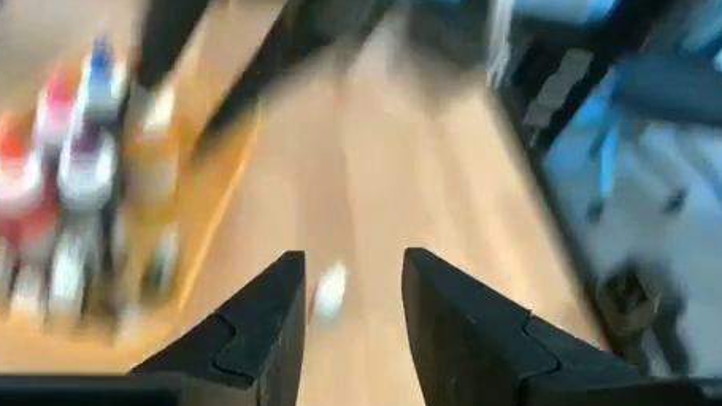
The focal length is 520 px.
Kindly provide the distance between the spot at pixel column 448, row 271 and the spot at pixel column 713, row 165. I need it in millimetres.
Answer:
2657
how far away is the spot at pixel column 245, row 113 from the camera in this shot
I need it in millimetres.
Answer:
197
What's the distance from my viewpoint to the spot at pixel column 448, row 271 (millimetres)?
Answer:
93
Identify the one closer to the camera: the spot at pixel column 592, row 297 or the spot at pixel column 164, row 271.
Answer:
spot at pixel column 164, row 271
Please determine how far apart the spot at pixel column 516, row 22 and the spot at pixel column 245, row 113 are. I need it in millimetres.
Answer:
611
